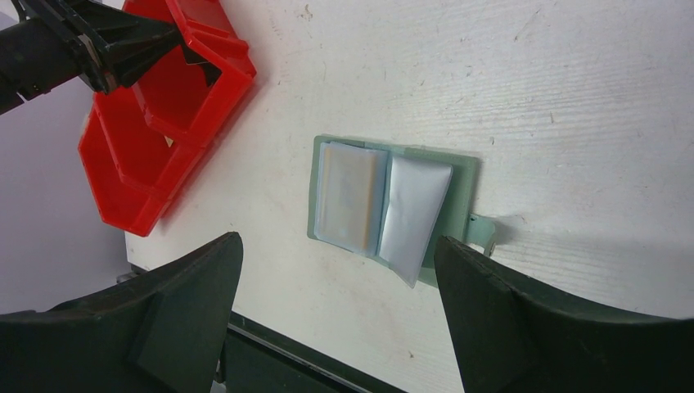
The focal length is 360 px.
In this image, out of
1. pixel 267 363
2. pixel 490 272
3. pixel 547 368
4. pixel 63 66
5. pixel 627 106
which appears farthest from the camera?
pixel 267 363

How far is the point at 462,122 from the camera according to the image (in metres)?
0.261

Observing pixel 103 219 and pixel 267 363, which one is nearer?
pixel 267 363

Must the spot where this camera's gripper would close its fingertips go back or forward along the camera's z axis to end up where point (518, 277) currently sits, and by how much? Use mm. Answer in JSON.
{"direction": "back", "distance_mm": 54}

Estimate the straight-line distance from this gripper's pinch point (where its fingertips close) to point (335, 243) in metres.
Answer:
0.195

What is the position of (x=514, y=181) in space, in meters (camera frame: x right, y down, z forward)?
(0.117, -0.010, 0.243)

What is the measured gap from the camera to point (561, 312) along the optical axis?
0.065 m

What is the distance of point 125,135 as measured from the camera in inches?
19.75

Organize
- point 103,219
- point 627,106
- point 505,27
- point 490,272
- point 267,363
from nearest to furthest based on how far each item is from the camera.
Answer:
point 490,272 → point 627,106 → point 505,27 → point 267,363 → point 103,219

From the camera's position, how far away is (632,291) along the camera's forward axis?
0.208m

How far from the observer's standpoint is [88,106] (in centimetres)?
67.6

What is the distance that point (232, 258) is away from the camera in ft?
0.440

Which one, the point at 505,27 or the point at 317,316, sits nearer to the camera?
the point at 505,27

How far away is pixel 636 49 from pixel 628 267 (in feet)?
0.410

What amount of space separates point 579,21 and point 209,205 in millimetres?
449

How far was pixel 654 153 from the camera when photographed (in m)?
0.196

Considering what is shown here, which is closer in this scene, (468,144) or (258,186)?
(468,144)

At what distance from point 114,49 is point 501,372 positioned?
403 millimetres

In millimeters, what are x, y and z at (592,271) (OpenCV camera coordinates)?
(156, 47, 220)

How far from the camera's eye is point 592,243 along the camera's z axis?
218 mm

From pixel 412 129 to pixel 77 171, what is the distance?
0.682m

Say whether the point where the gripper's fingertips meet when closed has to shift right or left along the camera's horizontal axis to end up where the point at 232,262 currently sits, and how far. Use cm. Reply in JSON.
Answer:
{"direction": "left", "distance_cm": 3.9}

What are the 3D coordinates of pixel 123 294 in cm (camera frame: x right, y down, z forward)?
(-5.1, 2.3, 8.1)

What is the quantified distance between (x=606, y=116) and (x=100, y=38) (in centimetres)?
41.8

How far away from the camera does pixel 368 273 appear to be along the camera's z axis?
332 millimetres

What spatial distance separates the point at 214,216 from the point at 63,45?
24.9cm

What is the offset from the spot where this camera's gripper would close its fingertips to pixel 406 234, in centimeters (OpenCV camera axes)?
(5.4, 1.4, 14.5)
